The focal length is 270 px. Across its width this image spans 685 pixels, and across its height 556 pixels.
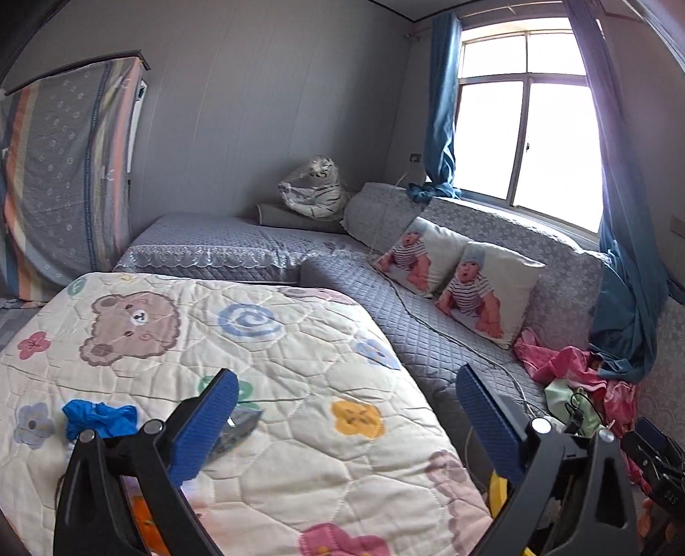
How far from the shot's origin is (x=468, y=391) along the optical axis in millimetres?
95

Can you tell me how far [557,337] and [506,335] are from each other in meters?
0.231

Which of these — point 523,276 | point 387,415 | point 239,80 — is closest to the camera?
point 387,415

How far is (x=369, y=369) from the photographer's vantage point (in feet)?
1.271

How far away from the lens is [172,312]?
0.423m

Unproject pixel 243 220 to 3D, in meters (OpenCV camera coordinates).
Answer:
(-0.776, -0.459, 2.009)

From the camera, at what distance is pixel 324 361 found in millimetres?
389

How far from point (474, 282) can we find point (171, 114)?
2352 millimetres

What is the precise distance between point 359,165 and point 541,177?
1615 millimetres

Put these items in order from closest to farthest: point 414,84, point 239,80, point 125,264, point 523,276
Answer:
point 523,276 < point 125,264 < point 239,80 < point 414,84

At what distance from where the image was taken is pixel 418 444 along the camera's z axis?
0.262 m

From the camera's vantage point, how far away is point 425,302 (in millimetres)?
1135

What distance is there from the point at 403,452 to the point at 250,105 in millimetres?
2371

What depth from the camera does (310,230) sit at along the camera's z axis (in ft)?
6.995

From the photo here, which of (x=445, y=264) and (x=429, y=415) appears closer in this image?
(x=429, y=415)

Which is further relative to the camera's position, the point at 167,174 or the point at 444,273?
the point at 167,174

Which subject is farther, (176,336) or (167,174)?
(167,174)

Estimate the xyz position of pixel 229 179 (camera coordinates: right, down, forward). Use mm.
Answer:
(-916, -807, 1974)

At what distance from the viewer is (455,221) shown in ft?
4.590

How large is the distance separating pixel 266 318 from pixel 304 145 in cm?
206.8

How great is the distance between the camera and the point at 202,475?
181 millimetres

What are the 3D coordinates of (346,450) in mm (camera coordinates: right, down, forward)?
(3, 183, 247)

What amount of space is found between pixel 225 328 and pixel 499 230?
1272 millimetres
